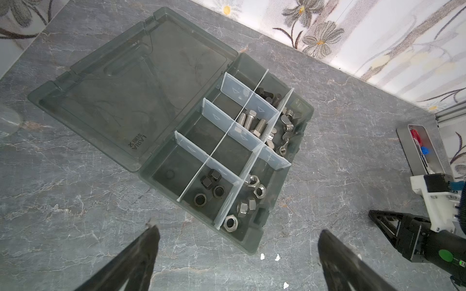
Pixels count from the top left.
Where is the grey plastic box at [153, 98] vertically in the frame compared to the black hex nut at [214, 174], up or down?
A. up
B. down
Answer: A.
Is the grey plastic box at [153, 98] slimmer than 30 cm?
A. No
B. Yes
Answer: A.
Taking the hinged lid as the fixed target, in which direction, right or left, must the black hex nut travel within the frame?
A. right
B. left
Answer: B.
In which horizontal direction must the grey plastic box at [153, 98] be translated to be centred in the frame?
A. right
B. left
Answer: A.
